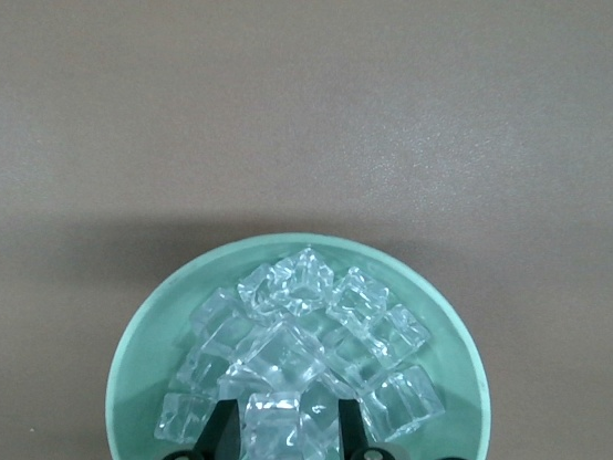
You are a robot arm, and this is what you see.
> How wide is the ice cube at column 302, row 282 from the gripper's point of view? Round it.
3 centimeters
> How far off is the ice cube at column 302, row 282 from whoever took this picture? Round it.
17 centimeters
